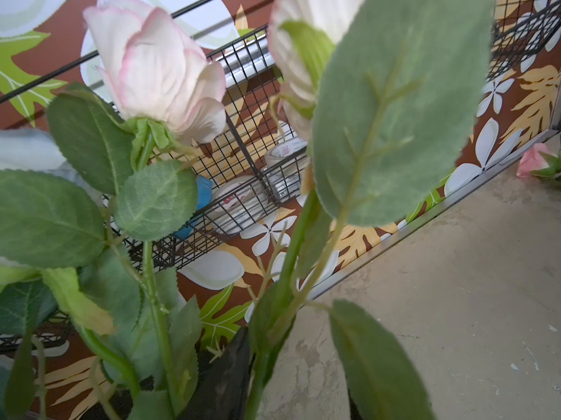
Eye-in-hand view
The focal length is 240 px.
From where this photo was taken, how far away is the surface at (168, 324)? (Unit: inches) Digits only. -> 5.3
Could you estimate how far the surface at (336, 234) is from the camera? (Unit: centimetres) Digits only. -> 6.6
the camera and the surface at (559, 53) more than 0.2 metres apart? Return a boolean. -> true
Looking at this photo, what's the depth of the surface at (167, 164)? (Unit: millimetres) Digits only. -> 134
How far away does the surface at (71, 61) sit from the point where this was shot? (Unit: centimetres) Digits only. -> 24.3
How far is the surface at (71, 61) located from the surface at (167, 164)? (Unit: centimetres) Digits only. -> 21.0
